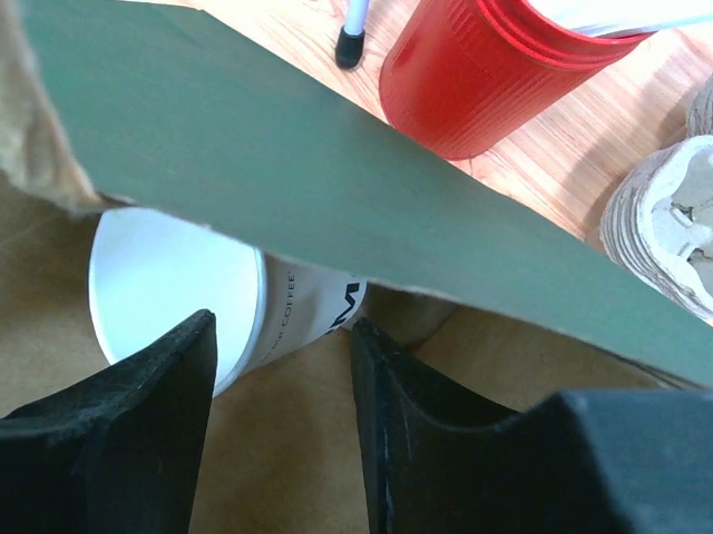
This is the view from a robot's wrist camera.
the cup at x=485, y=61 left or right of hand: Right.
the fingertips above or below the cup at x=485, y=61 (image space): Below.
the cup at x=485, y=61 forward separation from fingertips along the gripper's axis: 6.1 in.
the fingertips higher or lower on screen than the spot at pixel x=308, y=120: Lower.
